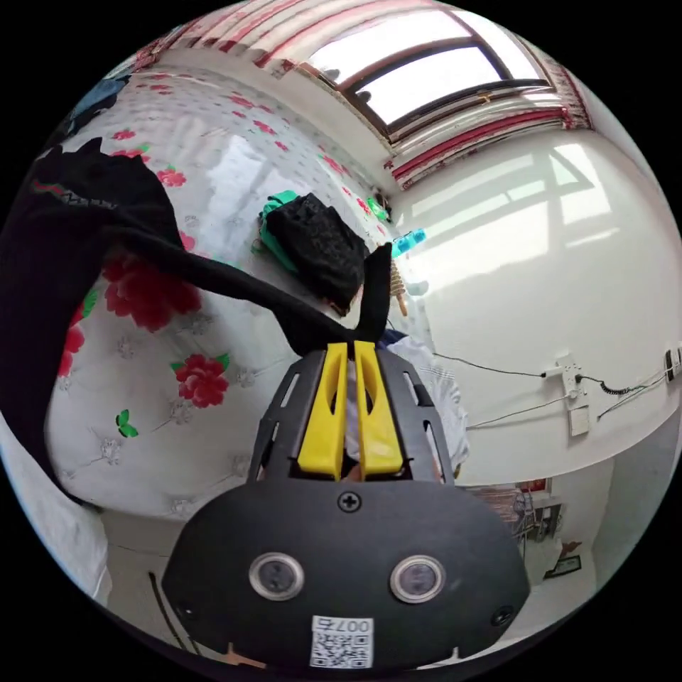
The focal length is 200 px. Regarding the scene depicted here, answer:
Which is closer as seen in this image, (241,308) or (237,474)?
(237,474)

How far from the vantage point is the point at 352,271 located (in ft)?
1.704

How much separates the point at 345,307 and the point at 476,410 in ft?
2.500

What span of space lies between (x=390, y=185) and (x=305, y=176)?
4.206ft

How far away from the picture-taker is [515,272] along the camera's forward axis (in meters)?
0.736

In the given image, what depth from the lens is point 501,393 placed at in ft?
2.308

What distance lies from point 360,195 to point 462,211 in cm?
73.1

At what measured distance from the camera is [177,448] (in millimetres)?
213

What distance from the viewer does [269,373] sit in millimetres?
377

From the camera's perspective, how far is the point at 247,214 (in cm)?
43.2

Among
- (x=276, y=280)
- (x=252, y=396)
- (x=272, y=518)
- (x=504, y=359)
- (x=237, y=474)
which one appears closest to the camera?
(x=272, y=518)

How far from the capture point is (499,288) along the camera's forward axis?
797mm

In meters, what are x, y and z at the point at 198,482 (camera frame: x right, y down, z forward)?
(-0.221, 0.205, 0.217)

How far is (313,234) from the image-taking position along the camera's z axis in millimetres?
434

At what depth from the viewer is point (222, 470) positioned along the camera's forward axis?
0.827ft

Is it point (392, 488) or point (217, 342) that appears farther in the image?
point (217, 342)

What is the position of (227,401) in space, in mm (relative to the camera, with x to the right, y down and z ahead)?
(-194, 89, 299)

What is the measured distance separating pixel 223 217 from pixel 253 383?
0.409 m

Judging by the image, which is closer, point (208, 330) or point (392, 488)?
point (392, 488)

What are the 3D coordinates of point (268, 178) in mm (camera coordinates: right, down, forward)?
(-262, -606, 530)

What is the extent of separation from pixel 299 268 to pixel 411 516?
480mm

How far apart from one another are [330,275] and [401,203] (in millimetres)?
1608

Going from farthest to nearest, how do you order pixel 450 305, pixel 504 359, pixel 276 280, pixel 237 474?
pixel 450 305, pixel 504 359, pixel 276 280, pixel 237 474
